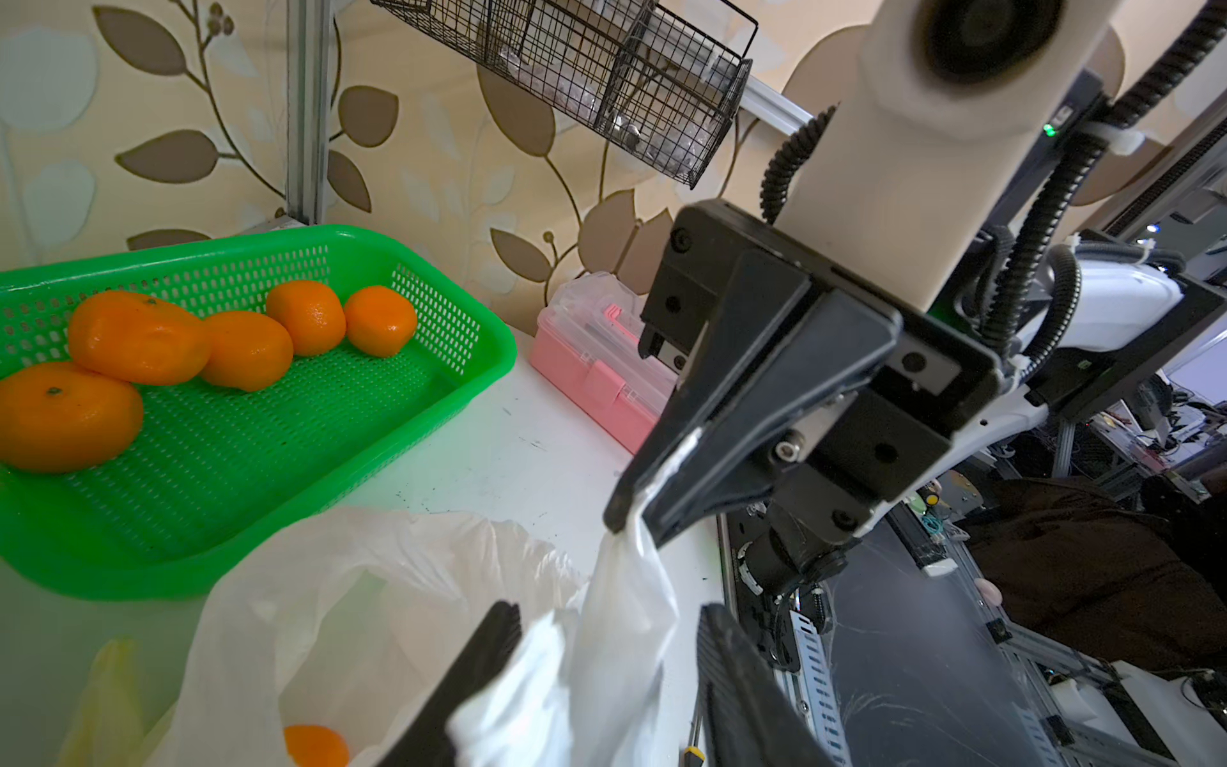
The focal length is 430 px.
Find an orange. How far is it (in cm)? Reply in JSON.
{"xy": [138, 339], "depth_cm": 31.6}
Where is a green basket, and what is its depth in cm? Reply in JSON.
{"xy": [134, 528], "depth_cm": 30.7}
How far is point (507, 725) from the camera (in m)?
0.07
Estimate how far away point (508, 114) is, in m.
0.58
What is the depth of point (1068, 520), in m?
1.05
